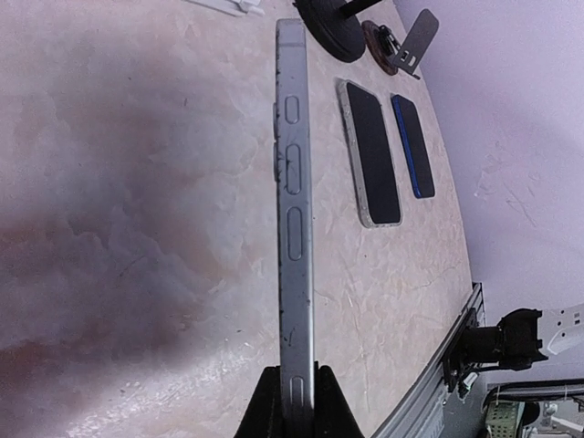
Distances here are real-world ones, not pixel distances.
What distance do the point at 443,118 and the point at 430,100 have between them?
3.92 inches

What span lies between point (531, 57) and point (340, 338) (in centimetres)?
67.5

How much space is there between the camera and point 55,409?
0.314 feet

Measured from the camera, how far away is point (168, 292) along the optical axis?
5.93 inches

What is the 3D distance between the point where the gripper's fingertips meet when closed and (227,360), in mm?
87

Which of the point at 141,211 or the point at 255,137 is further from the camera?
the point at 255,137

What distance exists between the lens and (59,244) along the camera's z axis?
4.55 inches

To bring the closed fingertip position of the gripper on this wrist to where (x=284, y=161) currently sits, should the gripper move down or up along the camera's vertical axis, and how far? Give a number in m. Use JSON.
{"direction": "up", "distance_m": 0.064}

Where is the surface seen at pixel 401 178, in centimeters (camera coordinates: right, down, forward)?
(13.4, -5.1, 37.9)

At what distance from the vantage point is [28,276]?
0.102m

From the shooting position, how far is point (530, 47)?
47.8 centimetres

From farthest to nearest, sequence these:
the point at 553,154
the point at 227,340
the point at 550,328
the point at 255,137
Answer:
the point at 553,154, the point at 550,328, the point at 255,137, the point at 227,340

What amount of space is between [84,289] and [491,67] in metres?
0.761

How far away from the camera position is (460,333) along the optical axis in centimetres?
45.3

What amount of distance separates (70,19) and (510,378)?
938 millimetres

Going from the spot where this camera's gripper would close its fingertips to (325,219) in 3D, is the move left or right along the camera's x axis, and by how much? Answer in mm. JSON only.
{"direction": "right", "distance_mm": 24}

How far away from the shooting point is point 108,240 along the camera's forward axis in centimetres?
13.3

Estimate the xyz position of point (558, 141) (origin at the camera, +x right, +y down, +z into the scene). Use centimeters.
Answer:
(53.7, -15.7, 48.2)

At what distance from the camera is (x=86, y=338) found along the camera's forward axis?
0.116 m

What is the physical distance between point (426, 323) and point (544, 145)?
464 millimetres

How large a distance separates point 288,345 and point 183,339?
105mm

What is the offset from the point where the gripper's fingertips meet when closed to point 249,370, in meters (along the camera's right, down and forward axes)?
(-0.027, 0.039, 0.081)

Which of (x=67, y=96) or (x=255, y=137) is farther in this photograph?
(x=255, y=137)

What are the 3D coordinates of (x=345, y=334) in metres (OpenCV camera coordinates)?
(0.042, 0.093, 0.247)

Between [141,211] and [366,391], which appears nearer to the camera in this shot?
[141,211]

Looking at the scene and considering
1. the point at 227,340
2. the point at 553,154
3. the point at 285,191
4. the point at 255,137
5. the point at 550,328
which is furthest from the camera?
the point at 553,154

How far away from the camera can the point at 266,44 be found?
0.239 metres
